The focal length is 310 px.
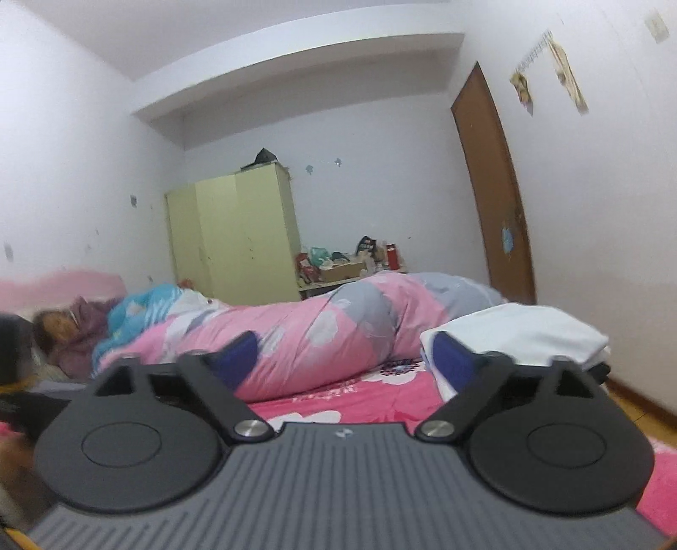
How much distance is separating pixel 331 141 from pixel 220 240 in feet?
4.397

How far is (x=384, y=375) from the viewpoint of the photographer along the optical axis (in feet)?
2.836

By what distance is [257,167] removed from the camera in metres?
2.405

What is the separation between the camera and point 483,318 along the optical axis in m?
0.487

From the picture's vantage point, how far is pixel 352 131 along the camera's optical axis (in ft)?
9.024

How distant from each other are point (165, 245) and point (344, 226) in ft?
5.361

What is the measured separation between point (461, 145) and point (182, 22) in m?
2.641

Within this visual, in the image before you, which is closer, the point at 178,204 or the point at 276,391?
the point at 276,391

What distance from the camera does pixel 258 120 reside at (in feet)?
9.160

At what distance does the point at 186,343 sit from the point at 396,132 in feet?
8.435

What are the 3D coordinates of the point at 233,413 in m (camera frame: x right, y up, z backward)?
(-0.025, -0.034, -0.062)

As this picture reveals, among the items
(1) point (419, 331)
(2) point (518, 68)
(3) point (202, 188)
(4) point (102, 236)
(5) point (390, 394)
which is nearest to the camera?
(5) point (390, 394)

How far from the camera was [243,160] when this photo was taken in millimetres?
2834

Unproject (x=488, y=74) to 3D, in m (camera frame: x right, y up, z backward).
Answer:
(0.963, 1.283, -1.692)

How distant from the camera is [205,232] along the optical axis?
2.457 meters

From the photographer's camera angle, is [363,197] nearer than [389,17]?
No

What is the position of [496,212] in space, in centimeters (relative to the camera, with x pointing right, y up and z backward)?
(114.9, 39.8, -220.6)

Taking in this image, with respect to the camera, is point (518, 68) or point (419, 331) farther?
point (518, 68)

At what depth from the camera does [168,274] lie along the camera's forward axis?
2460 millimetres

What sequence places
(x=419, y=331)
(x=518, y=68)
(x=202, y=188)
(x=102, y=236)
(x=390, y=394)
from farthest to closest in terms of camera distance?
(x=202, y=188)
(x=102, y=236)
(x=518, y=68)
(x=419, y=331)
(x=390, y=394)

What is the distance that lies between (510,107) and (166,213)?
286.4cm

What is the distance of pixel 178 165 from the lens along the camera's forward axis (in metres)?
2.782

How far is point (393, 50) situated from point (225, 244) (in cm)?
208.8
